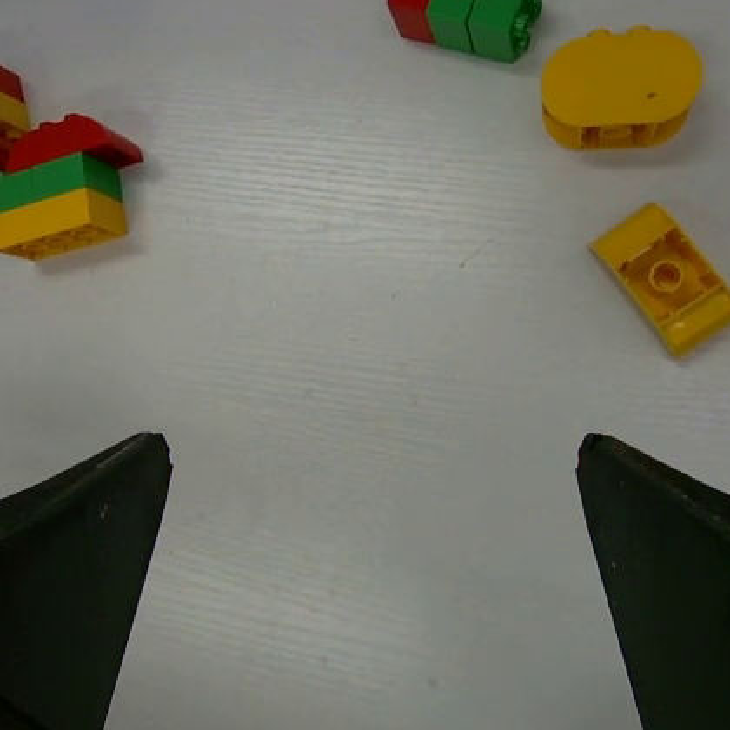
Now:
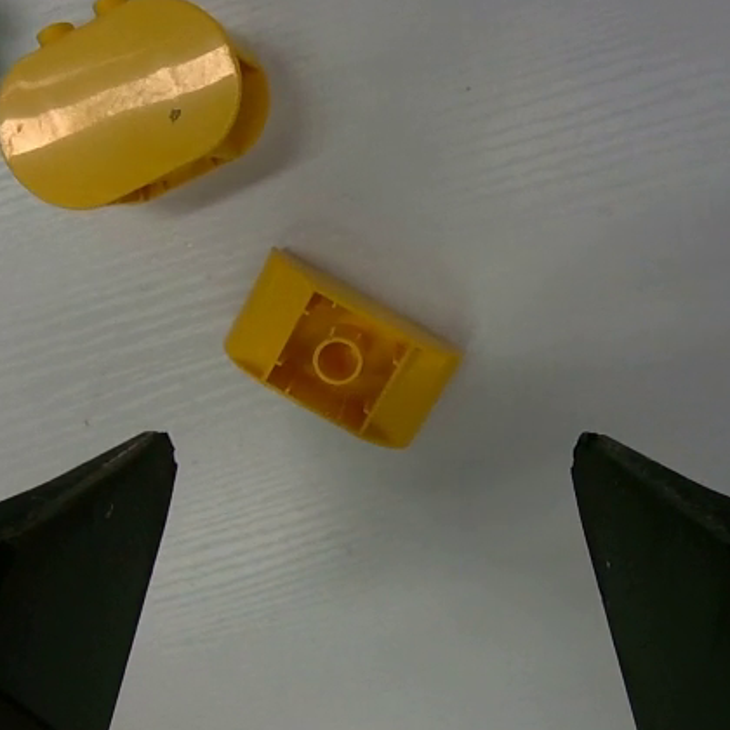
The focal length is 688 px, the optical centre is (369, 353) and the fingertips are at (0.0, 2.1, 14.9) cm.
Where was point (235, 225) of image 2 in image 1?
[625, 184]
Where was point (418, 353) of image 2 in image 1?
[720, 291]
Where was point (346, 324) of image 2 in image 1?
[682, 256]
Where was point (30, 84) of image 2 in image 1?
[576, 50]
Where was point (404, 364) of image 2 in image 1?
[709, 293]
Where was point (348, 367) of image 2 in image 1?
[671, 282]
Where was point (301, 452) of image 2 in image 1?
[597, 341]
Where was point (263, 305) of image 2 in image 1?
[630, 228]
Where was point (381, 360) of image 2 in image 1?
[694, 287]
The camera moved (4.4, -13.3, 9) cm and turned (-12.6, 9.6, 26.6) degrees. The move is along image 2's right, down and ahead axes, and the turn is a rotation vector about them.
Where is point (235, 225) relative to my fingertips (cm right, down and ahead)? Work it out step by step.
In image 1: (625, 184)
Lens distortion: small
Without the rotation = (625, 184) rotated by (12.6, -9.6, -26.6) degrees = (379, -53)
Parallax in y = -53 - 225 = -278 px
Pixels from centre = -53 - 353 = -406 px
Depth = (focal length * move down - pixels from centre * move ahead) / parallax = (688 * (-13.3) - (-406) * 9) / (-278) = (-9150.4 - (-3654)) / (-278) = -5496.4 / (-278) = 19.8 cm
Right of the camera = (x - centre x) * depth / focal length = (235 - 369) * 19.8 / 688 = -3.9 cm
Down from the camera = (y - centre y) * depth / focal length = (225 - 353) * 19.8 / 688 = -3.7 cm
Offset = (right, down, depth) - fingertips = (-3.9, -3.7, 19.8) - (0.0, 2.1, 14.9) = (-3.9, -5.8, 4.9) cm
Between the fingers? no
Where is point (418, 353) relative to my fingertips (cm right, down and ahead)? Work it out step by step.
In image 1: (720, 291)
Lens distortion: small
Without the rotation = (720, 291) rotated by (12.6, -9.6, -26.6) degrees = (508, 18)
Parallax in y = 18 - 353 = -335 px
Pixels from centre = 18 - 353 = -335 px
Depth = (focal length * move down - pixels from centre * move ahead) / parallax = (688 * (-13.3) - (-335) * 9) / (-335) = (-9150.4 - (-3015)) / (-335) = -6135.4 / (-335) = 18.3 cm
Right of the camera = (x - centre x) * depth / focal length = (418 - 369) * 18.3 / 688 = 1.3 cm
Down from the camera = (y - centre y) * depth / focal length = (353 - 353) * 18.3 / 688 = 0.0 cm
Offset = (right, down, depth) - fingertips = (1.3, 0.0, 18.3) - (0.0, 2.1, 14.9) = (1.3, -2.1, 3.4) cm
Between the fingers? no
